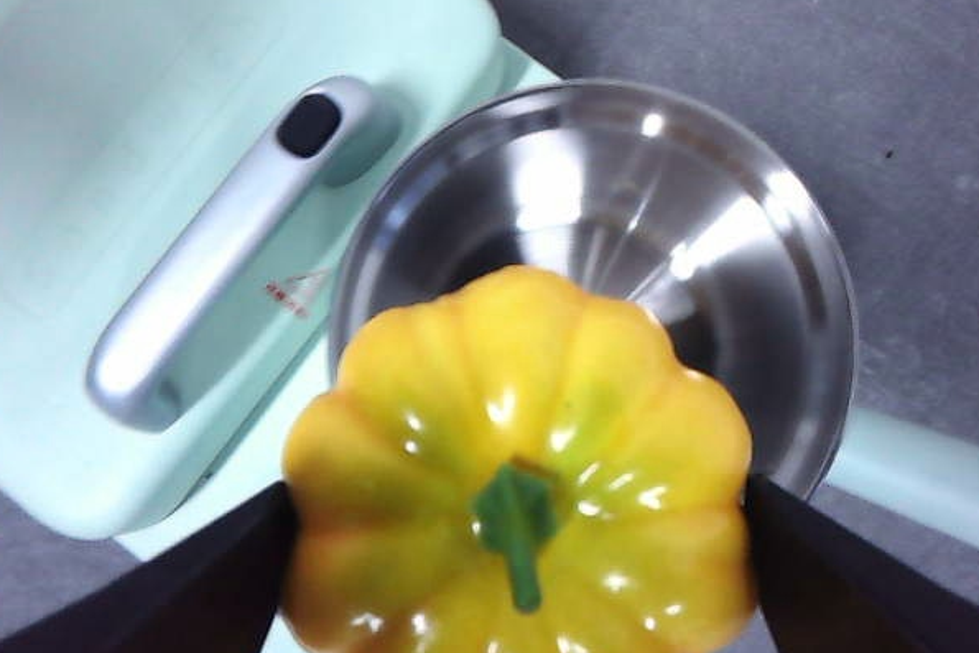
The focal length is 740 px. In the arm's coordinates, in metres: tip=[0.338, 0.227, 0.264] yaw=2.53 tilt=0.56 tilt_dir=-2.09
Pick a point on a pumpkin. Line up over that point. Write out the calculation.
Pumpkin: pixel (520, 502)
Going straight down, the gripper lands at: (522, 504)
Error right in the picture ≈ 0.000 m
Error up in the picture ≈ 0.001 m
Picture right, in the arm's axes = (cos(yaw), sin(yaw)) = (cos(2.53), sin(2.53)) = (-0.819, 0.574)
Picture up, in the arm's axes = (-sin(yaw), cos(yaw)) = (-0.574, -0.819)
Move = error right * picture right + error up * picture up = 0.000 * (-0.819, 0.574) + 0.001 * (-0.574, -0.819) = (-0.001, -0.001) m
Target = tip + move = (0.338, 0.227) + (-0.001, -0.001) = (0.337, 0.226) m
Length of the move = sqrt((-0.001)^2 + (-0.001)^2) = 0.001 m
Lined up before moving (within 0.02 m)? 0.001 < 0.02, so yes
